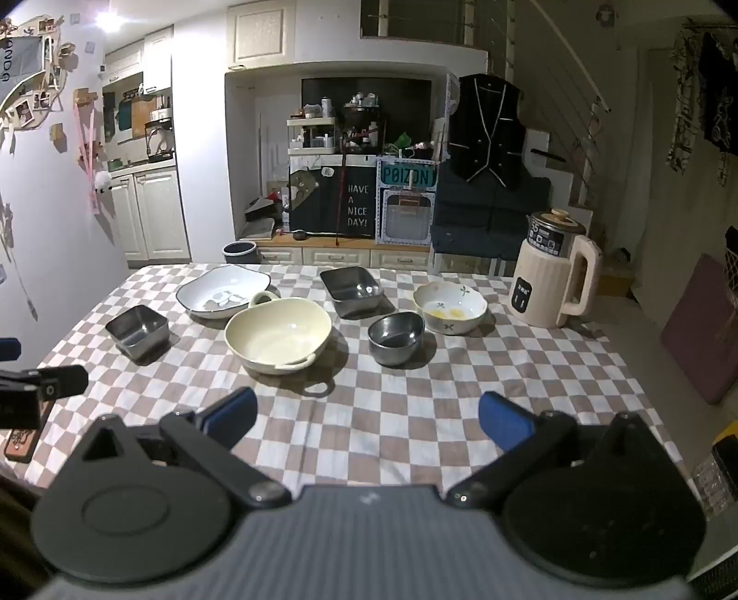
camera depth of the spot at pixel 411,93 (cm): 207.7
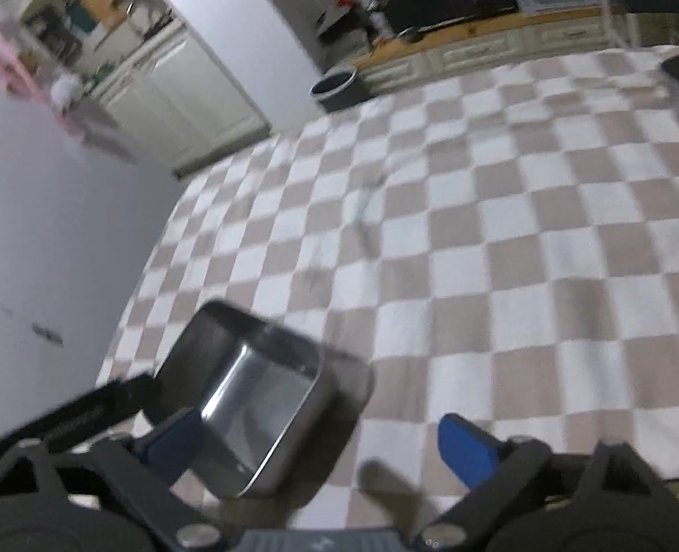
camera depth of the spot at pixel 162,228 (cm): 109.5
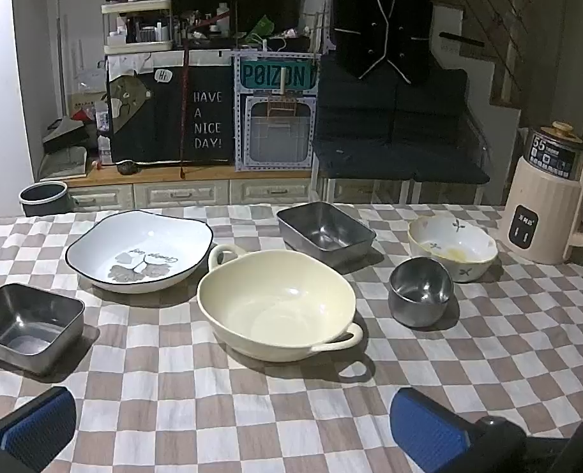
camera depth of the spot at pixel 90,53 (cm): 230.0
